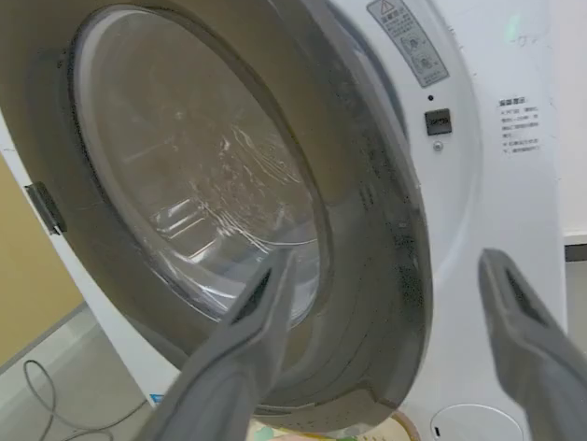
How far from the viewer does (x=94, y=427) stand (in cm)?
95.7

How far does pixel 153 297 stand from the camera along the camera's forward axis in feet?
1.899

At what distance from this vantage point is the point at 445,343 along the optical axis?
48.1cm

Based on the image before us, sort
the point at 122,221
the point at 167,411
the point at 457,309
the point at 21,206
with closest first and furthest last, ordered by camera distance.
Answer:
the point at 167,411
the point at 457,309
the point at 122,221
the point at 21,206

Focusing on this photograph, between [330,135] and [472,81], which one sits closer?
[330,135]

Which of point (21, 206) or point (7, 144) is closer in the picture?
point (7, 144)

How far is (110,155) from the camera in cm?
52.9

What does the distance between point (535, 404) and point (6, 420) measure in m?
1.276

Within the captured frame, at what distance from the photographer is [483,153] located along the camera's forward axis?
1.220ft

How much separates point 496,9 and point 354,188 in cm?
19.3

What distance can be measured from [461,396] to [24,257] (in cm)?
108.8

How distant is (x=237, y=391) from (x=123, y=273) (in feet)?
1.764

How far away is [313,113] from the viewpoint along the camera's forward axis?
24.6 centimetres

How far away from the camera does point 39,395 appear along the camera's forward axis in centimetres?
113.7

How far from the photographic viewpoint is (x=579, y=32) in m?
0.721

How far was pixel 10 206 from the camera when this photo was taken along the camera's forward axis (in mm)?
1186

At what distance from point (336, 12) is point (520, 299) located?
1.175 feet

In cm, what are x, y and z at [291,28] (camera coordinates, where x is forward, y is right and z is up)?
(22.5, 0.0, 9.2)

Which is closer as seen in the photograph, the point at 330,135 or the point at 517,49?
the point at 330,135

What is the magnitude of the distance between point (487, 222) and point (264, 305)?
357mm

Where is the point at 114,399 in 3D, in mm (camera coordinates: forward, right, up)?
(1020, -370, -376)

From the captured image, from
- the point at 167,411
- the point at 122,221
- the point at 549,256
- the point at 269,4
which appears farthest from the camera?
the point at 122,221

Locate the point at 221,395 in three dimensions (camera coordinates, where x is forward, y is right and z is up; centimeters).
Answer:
(7.4, -1.1, -2.8)
